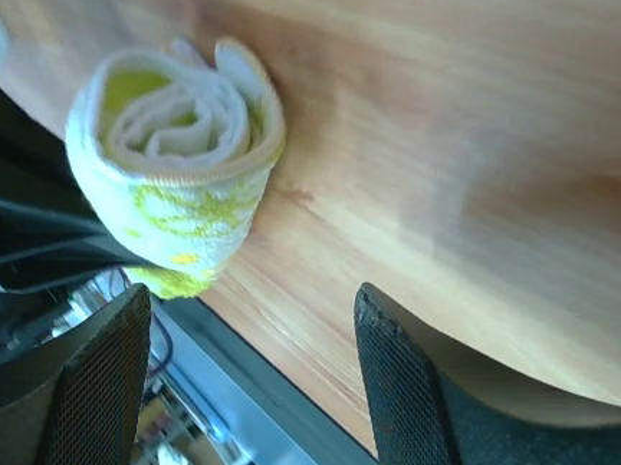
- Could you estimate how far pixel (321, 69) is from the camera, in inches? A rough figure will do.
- In camera coordinates, pixel (321, 69) has a depth of 5 in.
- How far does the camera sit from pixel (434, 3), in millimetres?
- Pixel (434, 3) appears at a camera distance of 102 mm.
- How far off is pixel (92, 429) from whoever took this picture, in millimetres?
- The distance between the lens and pixel (92, 429) is 94 mm.
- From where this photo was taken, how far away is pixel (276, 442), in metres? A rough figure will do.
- In this image, the depth of pixel (276, 442) is roughly 0.55 m.
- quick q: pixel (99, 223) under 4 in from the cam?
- No
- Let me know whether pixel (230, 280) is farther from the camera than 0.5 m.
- No
